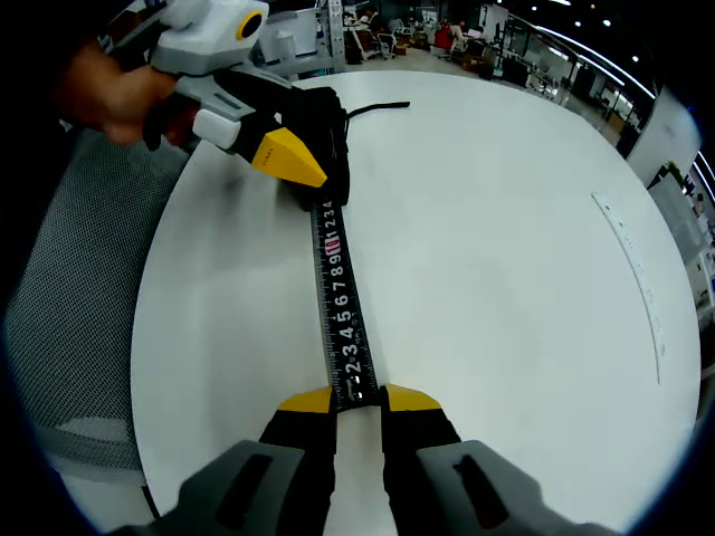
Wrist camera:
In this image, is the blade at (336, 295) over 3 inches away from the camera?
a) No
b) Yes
b)
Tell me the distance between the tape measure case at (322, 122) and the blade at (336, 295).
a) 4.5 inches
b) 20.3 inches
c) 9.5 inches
a)
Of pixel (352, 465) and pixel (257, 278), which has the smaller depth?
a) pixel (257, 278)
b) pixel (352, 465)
b)
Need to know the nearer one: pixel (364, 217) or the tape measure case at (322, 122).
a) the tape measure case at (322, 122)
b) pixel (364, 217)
a)
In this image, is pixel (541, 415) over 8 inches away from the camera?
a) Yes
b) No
b)
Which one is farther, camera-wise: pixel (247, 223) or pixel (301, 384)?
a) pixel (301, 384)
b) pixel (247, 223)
b)
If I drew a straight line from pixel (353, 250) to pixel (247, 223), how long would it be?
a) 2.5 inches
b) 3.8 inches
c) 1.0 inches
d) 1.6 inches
b)
